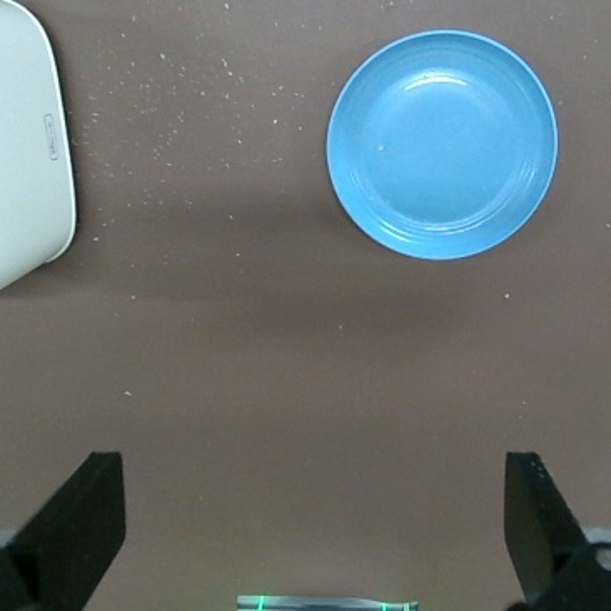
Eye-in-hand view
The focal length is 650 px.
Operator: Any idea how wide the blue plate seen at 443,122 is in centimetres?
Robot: 19.7 centimetres.
